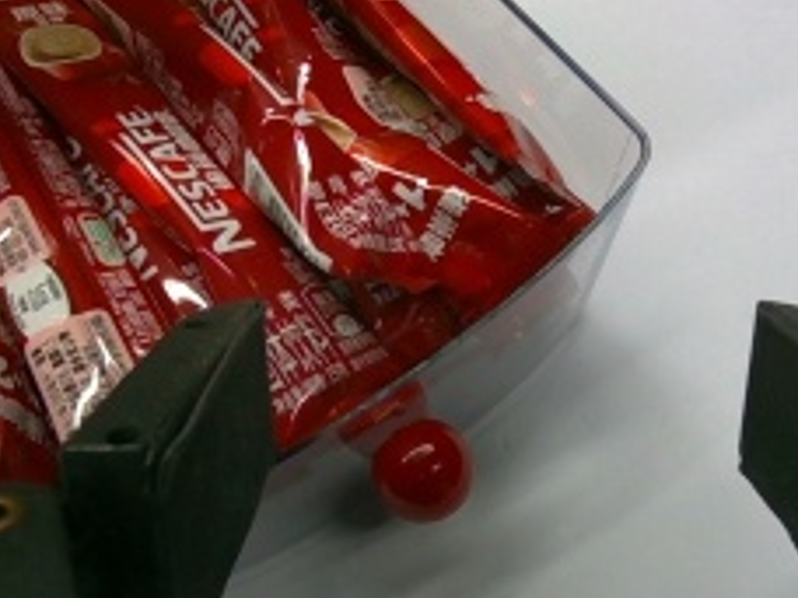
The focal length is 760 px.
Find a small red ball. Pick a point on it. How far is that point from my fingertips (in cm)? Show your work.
Where the fingertips would meet: pixel (516, 348), depth ~ 11.4 cm
Small red ball: pixel (421, 459), depth ~ 12.4 cm
Ahead = object depth - fingertip depth = 12.4 - 11.4 = 1.0 cm
Right of the fingertips ~ -1.4 cm
Down from the fingertips ~ 1.9 cm
Straight-line distance = sqrt(ahead**2 + right**2 + down**2) = sqrt(1.0**2 + (-1.4)**2 + 1.9**2) = 2.6 cm
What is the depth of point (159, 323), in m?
0.13
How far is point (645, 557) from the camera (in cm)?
15.0
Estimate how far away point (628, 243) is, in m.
0.20
